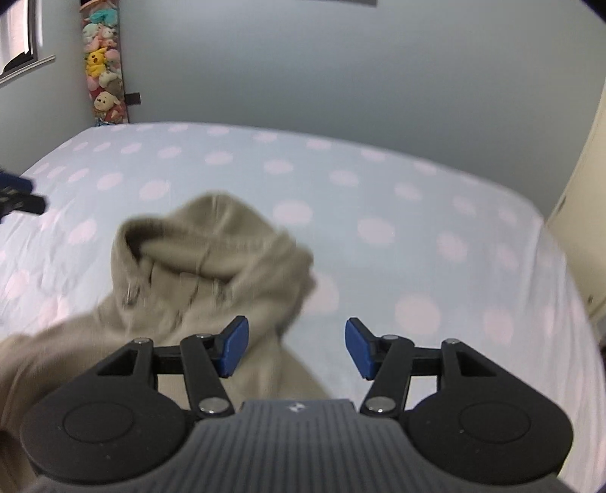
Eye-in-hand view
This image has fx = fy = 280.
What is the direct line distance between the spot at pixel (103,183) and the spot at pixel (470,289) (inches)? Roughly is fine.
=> 30
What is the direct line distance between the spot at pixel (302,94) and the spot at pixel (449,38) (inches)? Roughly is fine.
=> 32
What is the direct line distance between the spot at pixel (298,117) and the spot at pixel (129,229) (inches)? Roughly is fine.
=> 50
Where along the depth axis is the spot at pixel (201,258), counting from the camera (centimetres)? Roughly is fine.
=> 33
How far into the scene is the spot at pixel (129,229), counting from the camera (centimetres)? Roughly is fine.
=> 32
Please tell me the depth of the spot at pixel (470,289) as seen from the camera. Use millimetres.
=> 376
